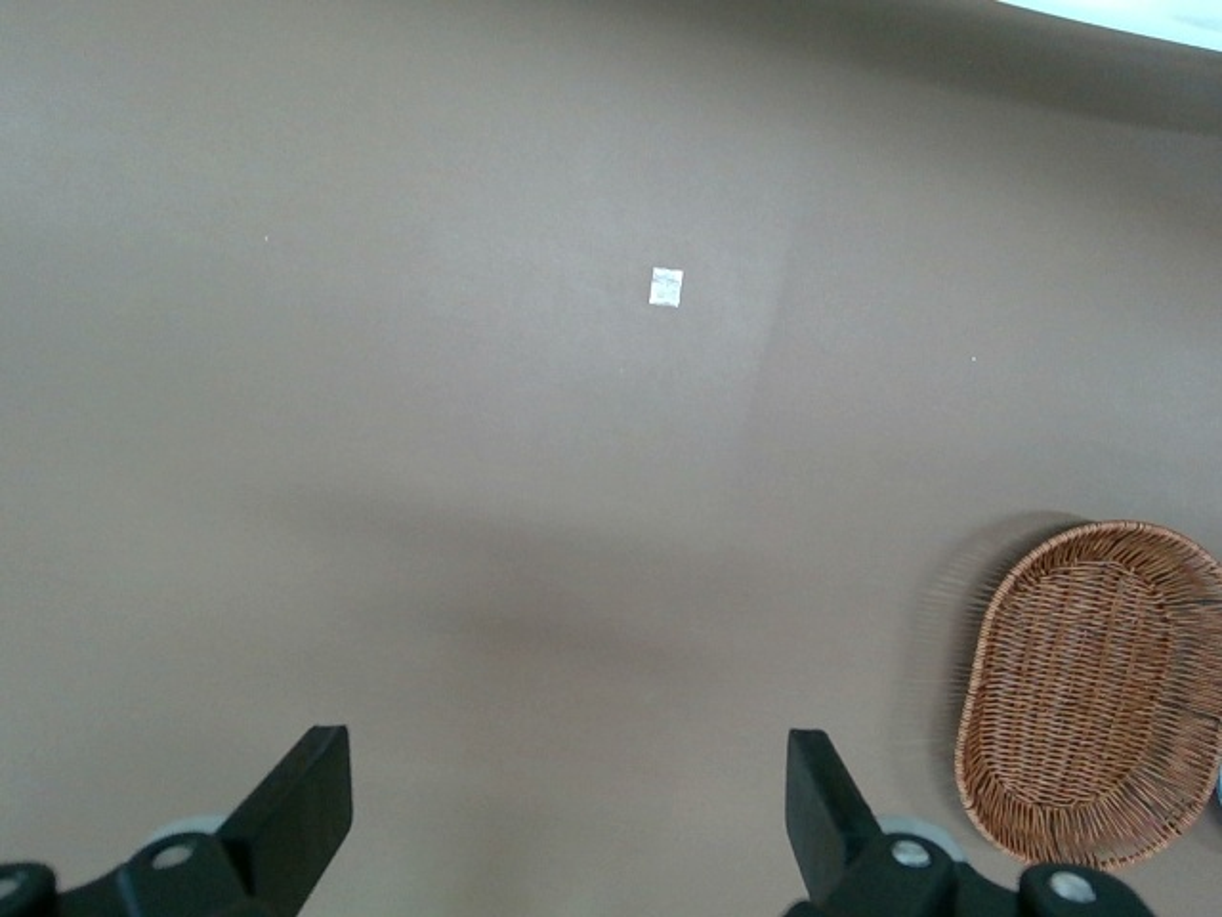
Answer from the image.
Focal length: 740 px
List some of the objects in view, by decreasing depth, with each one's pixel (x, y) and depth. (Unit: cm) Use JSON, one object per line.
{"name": "brown wicker basket", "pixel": [1091, 732], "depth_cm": 64.1}
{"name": "small white square sticker", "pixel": [665, 283], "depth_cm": 58.7}

